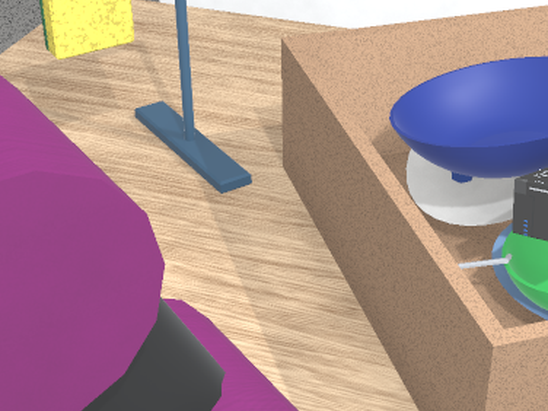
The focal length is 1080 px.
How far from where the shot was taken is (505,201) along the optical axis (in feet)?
2.678

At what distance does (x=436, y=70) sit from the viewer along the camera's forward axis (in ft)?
2.989

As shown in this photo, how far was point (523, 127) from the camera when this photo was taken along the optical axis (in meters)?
0.852

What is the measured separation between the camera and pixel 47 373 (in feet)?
1.008

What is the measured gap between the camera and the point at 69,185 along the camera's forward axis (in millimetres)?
283

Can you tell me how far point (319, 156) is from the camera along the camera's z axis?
2.660ft

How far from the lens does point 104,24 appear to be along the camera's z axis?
854mm
